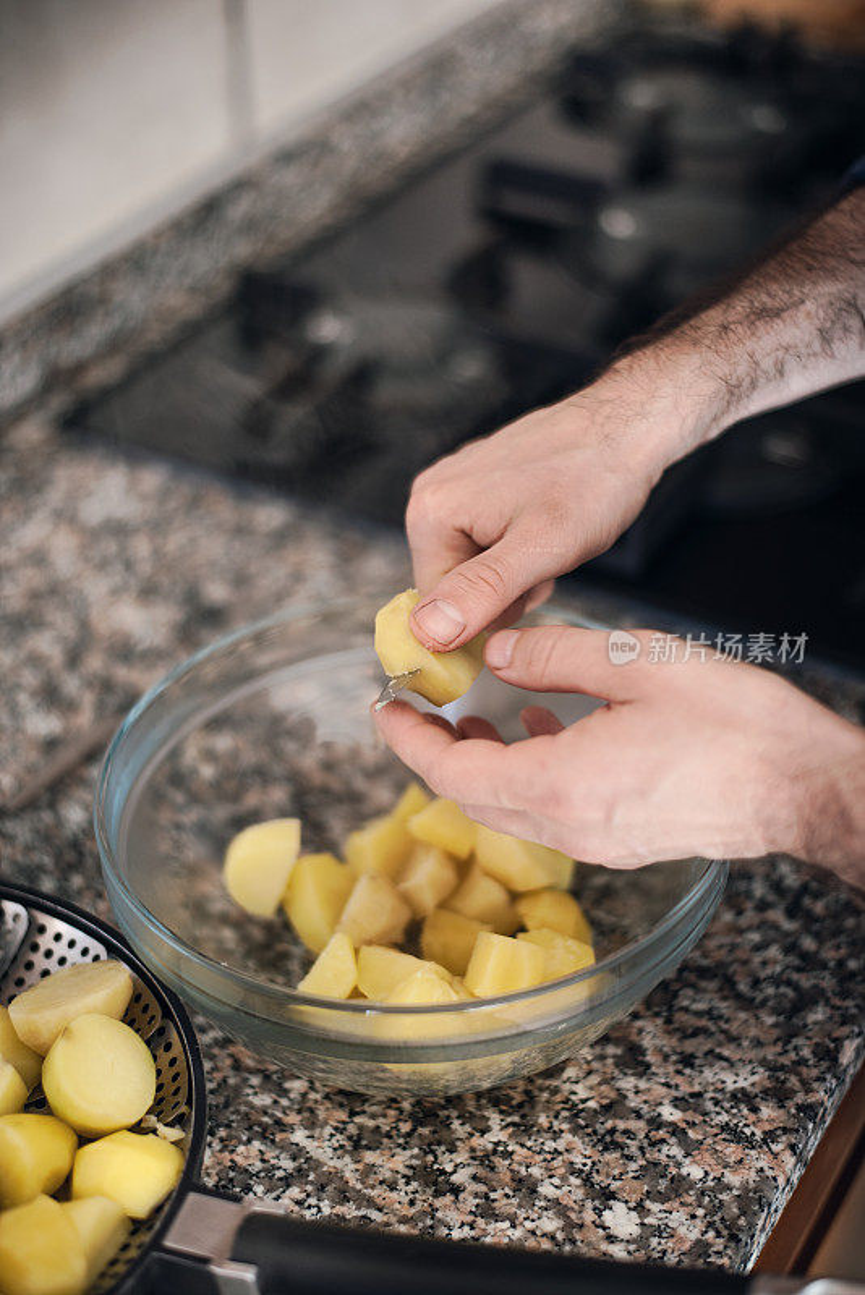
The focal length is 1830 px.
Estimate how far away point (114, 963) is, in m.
0.70
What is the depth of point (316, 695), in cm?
90.2
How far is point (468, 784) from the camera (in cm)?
68.6
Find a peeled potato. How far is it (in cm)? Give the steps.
Location: (99, 1075)
Edge pixels: (94, 1012), (102, 1133)
Span in pixels = sqrt((102 - 94)**2 + (1133 - 1012)**2) = 121 px
Actual span ~ 4.4 cm
Depth = focal length * actual span / span in pixels = 1830 * 4.4 / 121 = 66.5 cm
